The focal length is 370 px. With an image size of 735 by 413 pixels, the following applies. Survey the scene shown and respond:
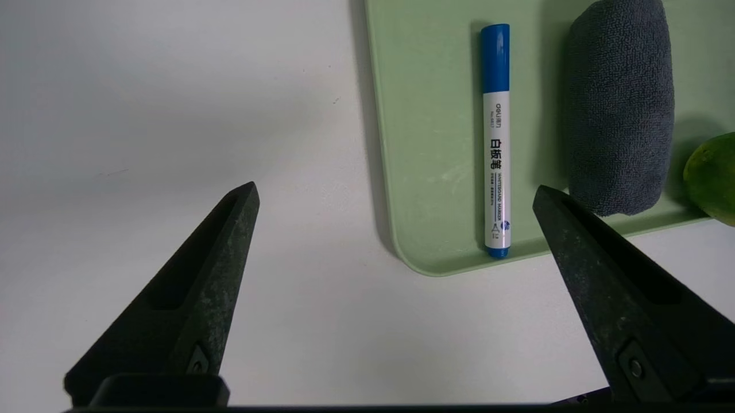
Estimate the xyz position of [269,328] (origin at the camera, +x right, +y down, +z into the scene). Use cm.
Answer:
(-6.3, 7.7, 23.8)

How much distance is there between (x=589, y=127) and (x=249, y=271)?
22.4cm

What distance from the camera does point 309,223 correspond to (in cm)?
23.0

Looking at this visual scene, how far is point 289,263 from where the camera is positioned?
9.13 inches

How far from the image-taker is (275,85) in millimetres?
210

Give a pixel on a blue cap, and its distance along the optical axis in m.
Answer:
(495, 61), 0.217 m

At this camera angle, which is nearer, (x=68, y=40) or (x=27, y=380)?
(x=68, y=40)

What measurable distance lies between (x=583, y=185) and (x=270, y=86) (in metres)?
0.198

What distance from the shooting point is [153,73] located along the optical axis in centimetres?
19.6

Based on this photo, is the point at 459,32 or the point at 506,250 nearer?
the point at 459,32

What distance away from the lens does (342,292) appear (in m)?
0.243

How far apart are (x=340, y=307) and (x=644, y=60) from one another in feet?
0.753

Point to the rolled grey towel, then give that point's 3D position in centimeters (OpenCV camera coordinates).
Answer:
(619, 104), at (14.5, -6.0, 21.0)

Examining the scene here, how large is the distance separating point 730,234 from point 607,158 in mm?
193

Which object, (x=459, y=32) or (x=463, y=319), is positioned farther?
(x=463, y=319)

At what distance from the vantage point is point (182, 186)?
210 millimetres

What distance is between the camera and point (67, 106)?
191mm

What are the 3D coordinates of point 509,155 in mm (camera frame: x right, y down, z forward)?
(89, -33, 230)

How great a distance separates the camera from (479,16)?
224 mm
